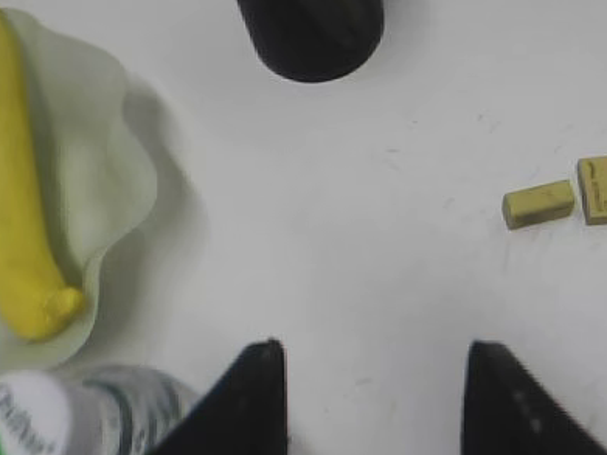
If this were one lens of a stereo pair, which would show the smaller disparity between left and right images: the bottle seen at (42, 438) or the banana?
The banana.
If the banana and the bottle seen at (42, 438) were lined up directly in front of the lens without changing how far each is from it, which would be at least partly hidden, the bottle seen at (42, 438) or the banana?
The banana.
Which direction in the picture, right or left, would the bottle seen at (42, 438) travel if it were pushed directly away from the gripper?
Left.
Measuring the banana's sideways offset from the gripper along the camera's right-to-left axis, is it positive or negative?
Positive.
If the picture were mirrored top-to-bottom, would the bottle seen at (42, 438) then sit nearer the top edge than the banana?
Yes.
